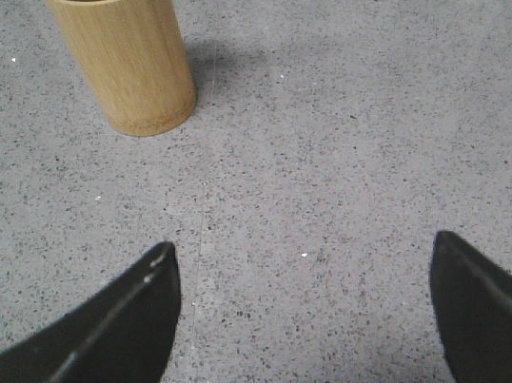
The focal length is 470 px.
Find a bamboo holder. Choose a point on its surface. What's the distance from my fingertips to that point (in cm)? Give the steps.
Where the fingertips would meet: pixel (313, 272), depth ≈ 11.7 cm
Bamboo holder: pixel (119, 27), depth ≈ 30.1 cm
Ahead = object depth - fingertip depth = 30.1 - 11.7 = 18.4 cm
Right of the fingertips ≈ -11.9 cm
Down from the fingertips ≈ -10.7 cm
Distance = √(ahead² + right² + down²) = √(18.4² + (-11.9)² + (-10.7)²) = 24.4 cm
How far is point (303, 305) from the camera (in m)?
0.302
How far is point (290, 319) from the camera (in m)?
0.297
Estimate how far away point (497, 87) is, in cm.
42.3
